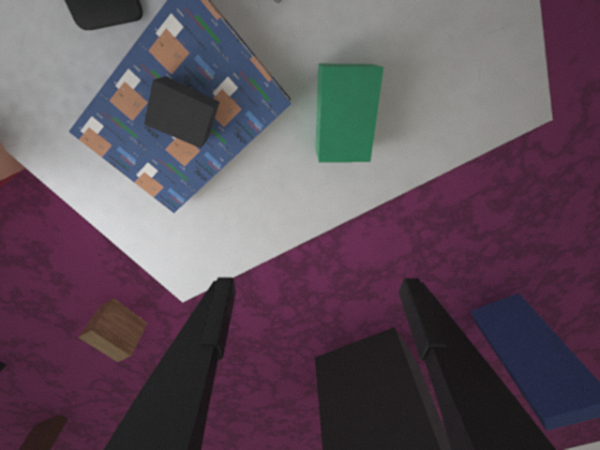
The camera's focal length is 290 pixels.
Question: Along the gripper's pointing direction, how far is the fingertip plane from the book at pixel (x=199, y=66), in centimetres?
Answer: around 24.9 centimetres

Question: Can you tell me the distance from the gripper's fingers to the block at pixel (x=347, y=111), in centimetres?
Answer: around 23.6 centimetres

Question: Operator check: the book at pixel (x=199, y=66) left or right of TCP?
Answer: left

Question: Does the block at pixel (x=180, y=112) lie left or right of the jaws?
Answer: left

